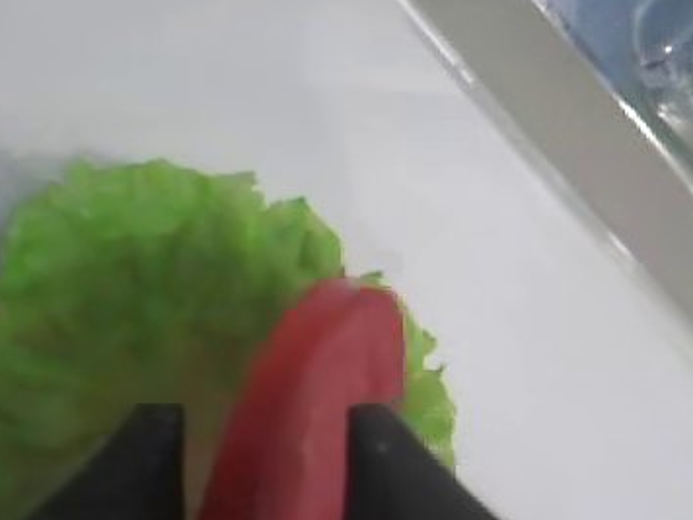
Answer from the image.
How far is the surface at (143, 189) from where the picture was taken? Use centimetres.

17.5 centimetres.

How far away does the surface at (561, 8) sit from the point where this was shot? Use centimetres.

24.1 centimetres.

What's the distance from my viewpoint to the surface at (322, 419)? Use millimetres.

128 millimetres.

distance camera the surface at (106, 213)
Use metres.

0.172 metres.

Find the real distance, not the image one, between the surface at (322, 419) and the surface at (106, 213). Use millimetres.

67 millimetres.

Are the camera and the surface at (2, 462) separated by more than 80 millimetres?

Yes.

